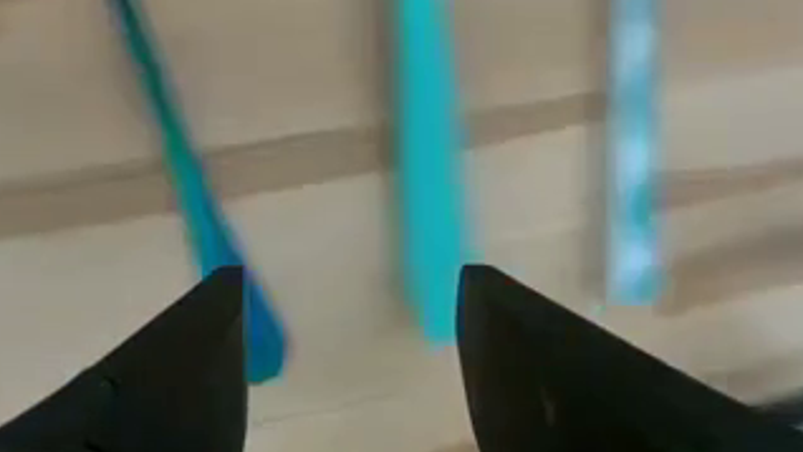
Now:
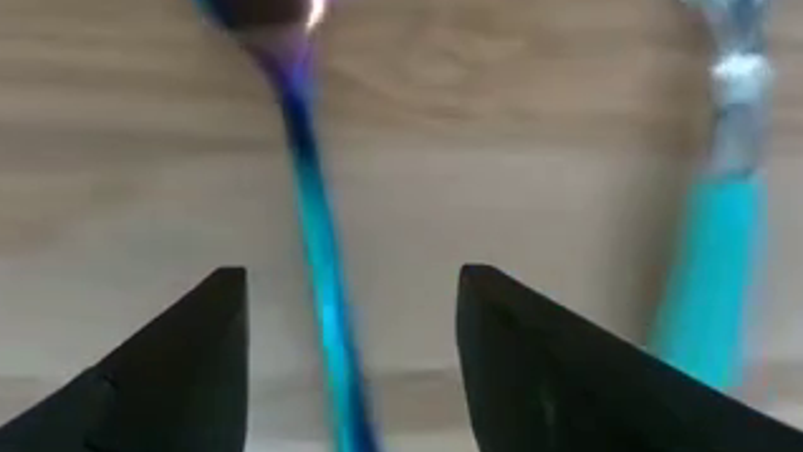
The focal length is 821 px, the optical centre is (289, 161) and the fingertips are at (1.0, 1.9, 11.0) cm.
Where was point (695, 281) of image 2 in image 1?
[409, 47]
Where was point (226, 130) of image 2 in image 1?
out of view
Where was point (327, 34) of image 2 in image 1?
out of view
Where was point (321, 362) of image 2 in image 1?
[163, 145]
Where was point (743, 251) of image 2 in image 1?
[438, 22]
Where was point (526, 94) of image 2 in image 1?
out of view
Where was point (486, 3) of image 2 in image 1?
out of view
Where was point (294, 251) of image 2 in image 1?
[123, 60]
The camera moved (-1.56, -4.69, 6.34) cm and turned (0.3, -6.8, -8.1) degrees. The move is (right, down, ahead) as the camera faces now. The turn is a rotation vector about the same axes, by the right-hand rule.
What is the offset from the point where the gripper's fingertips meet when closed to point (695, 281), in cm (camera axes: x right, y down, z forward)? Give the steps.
In image 1: (409, 47)
Lens distortion: small
With the camera's turn undone = (409, 47) rotated by (-0.3, 6.8, 8.1) degrees = (525, 74)
Disparity in y = 74 − 281 = -207 px
Pixels from centre = 74 − 161 = -87 px
Depth = (focal length × move down − pixels from centre × move ahead) ÷ disparity = (821 × (-4.69) − (-87) × 6.34) ÷ (-207) = (-3850.49 − (-551.58)) ÷ (-207) = -3298.91 ÷ (-207) = 15.9 cm
Right of the camera = (x − centre x) × depth ÷ focal length = (695 − 289) × 15.9 ÷ 821 = 7.9 cm
Down from the camera = (y − centre y) × depth ÷ focal length = (281 − 161) × 15.9 ÷ 821 = 2.3 cm
From the fingertips = (right, down, depth) − fingertips = (7.9, 2.3, 15.9) − (1.0, 1.9, 11.0) = (6.9, 0.4, 4.9) cm
Between the fingers? no
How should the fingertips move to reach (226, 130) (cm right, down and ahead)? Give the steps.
In image 1: out of view, so can't triangulate
Depth by eye ≈ 14.8 cm
Right of the camera = (x − centre x) × depth ÷ focal length = (226 − 289) × 14.8 ÷ 821 = -1.1 cm
Down from the camera = (y − centre y) × depth ÷ focal length = (130 − 161) × 14.8 ÷ 821 = -0.6 cm
From the fingertips = (right, down, depth) − fingertips = (-1.1, -0.6, 14.8) − (1.0, 1.9, 11.0) = (-2.1, -2.5, 3.8) cm
Between the fingers? no
